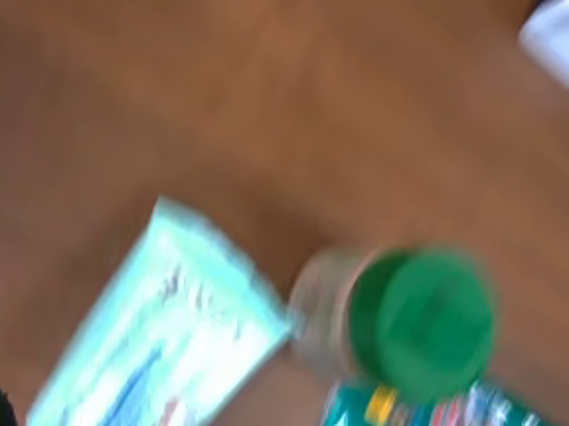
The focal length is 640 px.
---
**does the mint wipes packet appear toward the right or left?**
Left

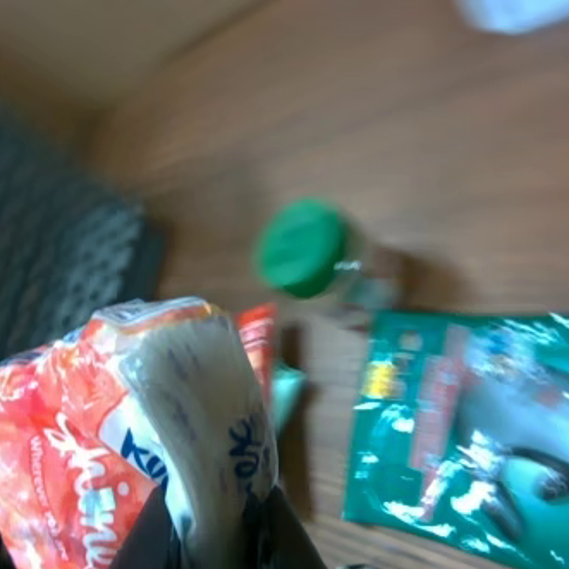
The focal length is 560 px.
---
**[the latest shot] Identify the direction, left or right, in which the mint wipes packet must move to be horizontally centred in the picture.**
Left

